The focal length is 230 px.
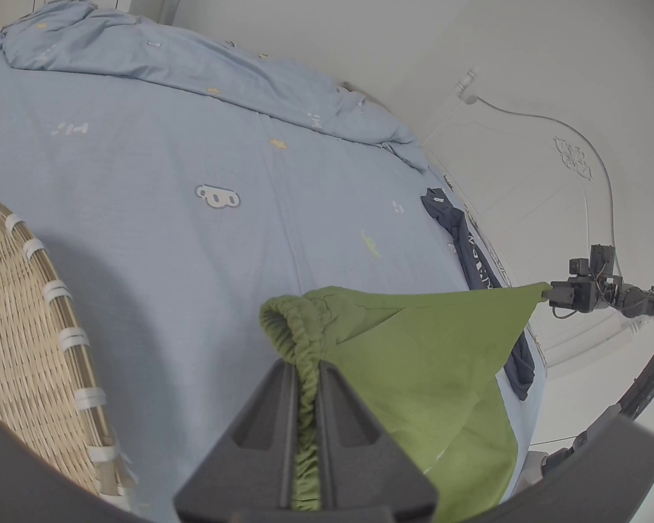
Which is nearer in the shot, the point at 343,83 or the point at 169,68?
the point at 169,68

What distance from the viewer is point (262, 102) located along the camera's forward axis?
0.397 meters

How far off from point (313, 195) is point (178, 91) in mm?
321

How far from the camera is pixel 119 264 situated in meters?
0.139

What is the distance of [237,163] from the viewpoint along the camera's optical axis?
0.278 m

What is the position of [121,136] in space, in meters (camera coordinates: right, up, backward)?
(-0.253, 0.152, -0.185)

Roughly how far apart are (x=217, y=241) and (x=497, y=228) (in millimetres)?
1113

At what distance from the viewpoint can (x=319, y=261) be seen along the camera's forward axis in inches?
10.79

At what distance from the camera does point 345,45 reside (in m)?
1.045

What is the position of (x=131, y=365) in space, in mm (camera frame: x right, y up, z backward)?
(-134, -76, -116)

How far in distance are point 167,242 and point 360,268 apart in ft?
0.774

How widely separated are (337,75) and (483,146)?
1.019 m

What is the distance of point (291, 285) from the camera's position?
0.233 meters

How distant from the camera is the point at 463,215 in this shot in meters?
0.617

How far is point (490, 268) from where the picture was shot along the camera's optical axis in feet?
2.136

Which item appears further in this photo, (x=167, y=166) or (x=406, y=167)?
(x=406, y=167)

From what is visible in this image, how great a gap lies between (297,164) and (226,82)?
0.248 metres

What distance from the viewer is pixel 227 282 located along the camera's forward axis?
193 millimetres

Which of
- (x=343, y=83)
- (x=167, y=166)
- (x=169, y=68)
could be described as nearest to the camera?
(x=167, y=166)

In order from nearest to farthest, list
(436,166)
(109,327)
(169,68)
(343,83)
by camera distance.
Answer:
(109,327), (169,68), (436,166), (343,83)

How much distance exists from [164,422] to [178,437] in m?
0.014

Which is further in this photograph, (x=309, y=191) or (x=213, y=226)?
(x=309, y=191)

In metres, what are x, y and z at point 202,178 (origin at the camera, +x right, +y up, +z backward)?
(-0.147, 0.098, -0.231)
